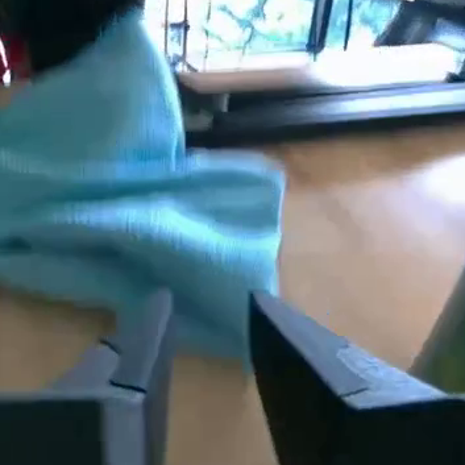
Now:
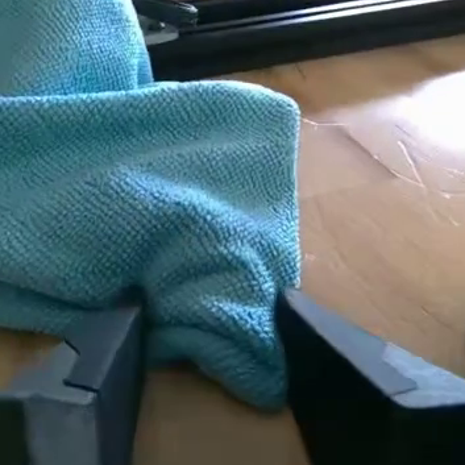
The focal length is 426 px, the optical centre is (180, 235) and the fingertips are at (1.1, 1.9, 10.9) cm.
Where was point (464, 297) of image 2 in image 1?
[405, 332]
